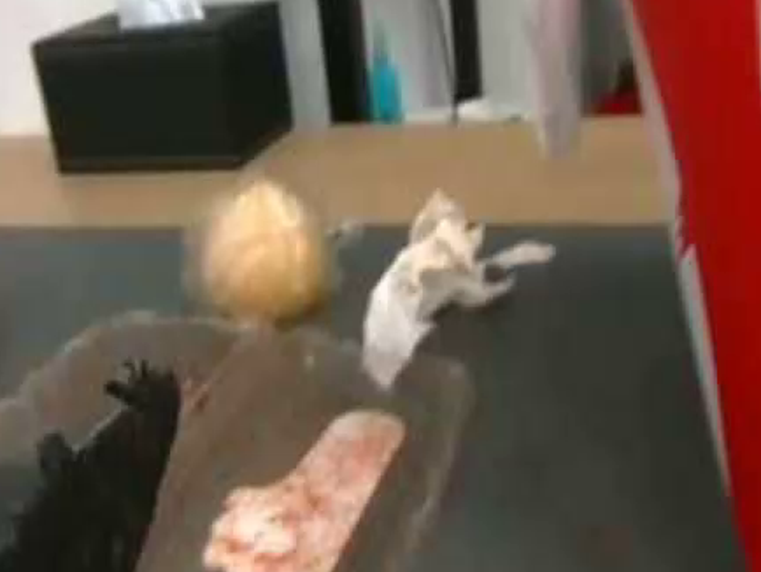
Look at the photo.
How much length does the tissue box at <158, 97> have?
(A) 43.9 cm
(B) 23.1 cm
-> B
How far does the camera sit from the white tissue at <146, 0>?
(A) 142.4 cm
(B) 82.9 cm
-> B
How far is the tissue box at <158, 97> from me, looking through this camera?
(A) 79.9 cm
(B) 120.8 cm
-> A
